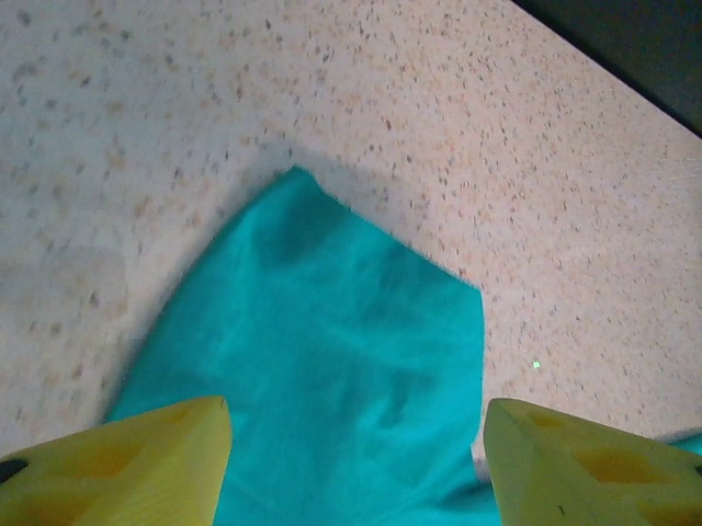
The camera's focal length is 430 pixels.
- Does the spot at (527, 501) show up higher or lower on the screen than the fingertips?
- In the image, the spot at (527, 501) appears lower than the fingertips.
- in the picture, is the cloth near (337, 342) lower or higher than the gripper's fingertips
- In the picture, the cloth near (337, 342) appears higher than the gripper's fingertips.
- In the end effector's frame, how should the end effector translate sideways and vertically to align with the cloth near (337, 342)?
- Move the gripper 1 cm left and 3 cm down.
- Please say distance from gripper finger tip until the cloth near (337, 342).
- Distance is 7 cm.
